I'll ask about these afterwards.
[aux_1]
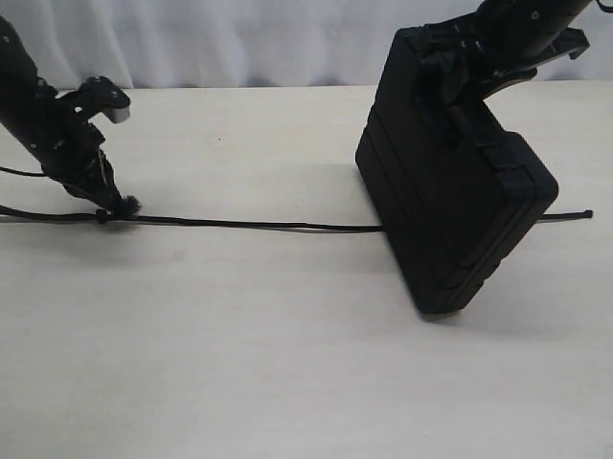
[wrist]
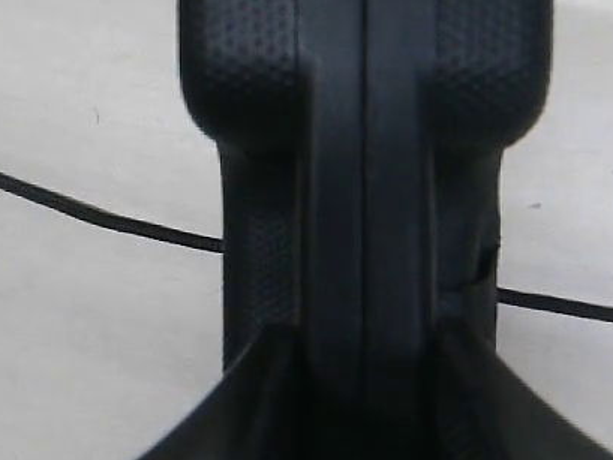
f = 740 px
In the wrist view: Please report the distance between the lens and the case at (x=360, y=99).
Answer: 0.11 metres
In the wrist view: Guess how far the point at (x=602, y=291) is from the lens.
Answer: 0.31 metres
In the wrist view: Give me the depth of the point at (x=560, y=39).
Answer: 0.31 metres
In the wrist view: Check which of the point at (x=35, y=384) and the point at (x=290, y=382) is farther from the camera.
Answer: The point at (x=35, y=384)
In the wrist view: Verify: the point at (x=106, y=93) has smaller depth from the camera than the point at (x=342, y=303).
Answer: No
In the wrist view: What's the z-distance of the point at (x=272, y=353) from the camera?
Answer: 0.10 metres
